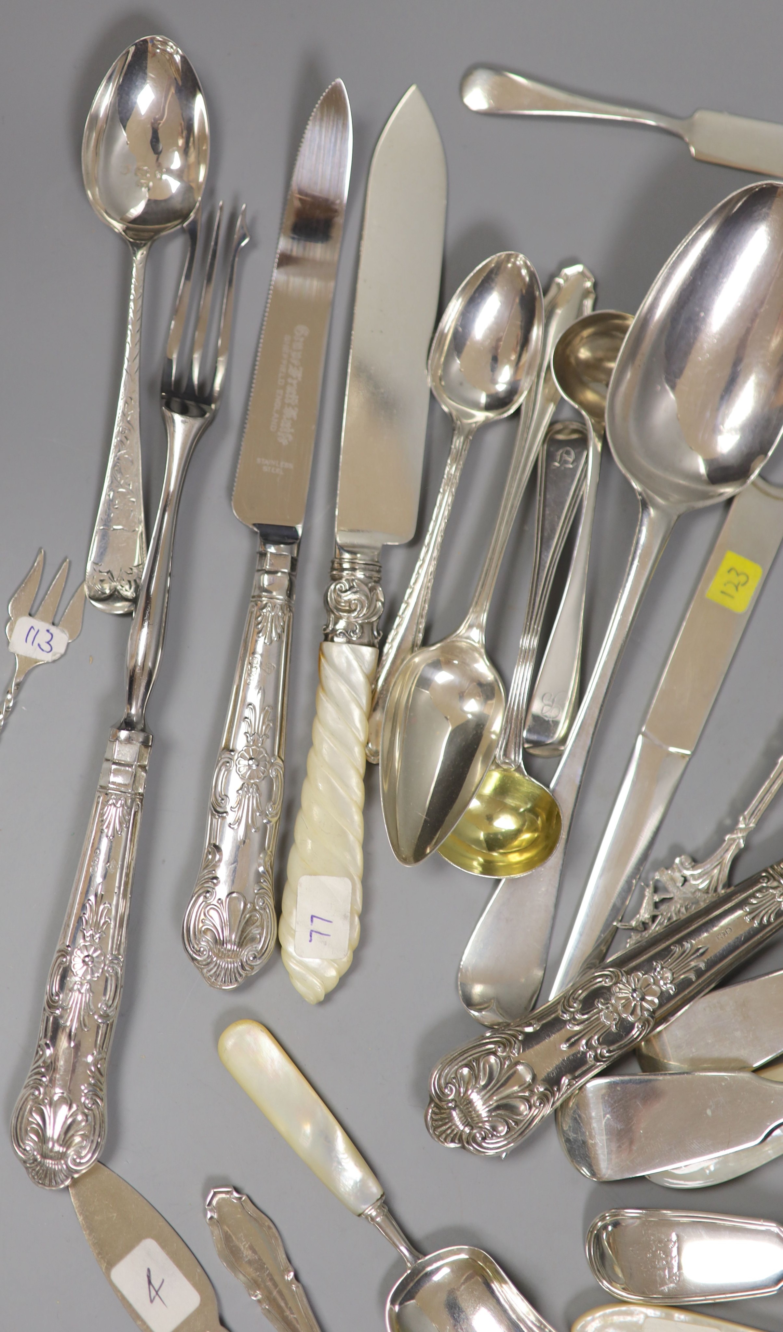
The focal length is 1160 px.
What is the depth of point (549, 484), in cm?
27.3
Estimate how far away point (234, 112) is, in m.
0.285
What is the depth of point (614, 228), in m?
0.285
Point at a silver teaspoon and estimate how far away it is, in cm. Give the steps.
Pixel: (137, 208)
Edge pixels: (113, 612), (153, 36)
Apparent size = sqrt((153 - 113)^2 + (612 - 36)^2) = 577 px
True size ≈ 13.7 cm
Depth = focal length * true size / apparent size = 1160 * 13.7 / 577 = 27.5 cm
